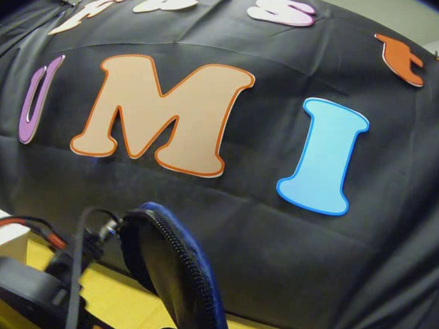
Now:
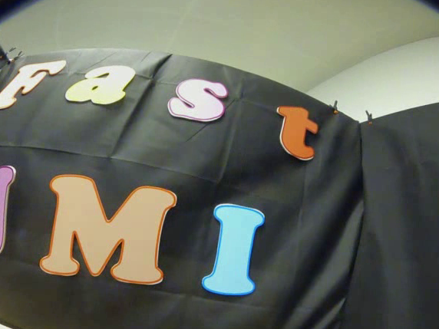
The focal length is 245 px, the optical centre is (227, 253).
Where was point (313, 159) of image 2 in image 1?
[423, 88]
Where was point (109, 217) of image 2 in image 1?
[164, 92]
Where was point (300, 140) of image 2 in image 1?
[406, 66]
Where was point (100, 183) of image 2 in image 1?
[159, 62]
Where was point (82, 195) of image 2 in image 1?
[136, 71]
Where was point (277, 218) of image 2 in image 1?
[384, 130]
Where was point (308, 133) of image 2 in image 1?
[413, 64]
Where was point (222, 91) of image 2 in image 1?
[310, 9]
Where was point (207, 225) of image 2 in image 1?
[293, 117]
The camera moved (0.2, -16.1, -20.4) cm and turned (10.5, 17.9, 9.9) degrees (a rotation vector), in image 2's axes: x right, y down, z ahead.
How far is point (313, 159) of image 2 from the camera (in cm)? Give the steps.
Match in image 1: (423, 88)
Lens distortion: too large to triangulate
Depth ≈ 83.8 cm
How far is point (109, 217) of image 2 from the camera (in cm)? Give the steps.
Match in image 1: (164, 92)
Lens distortion: too large to triangulate
Depth ≈ 60.3 cm
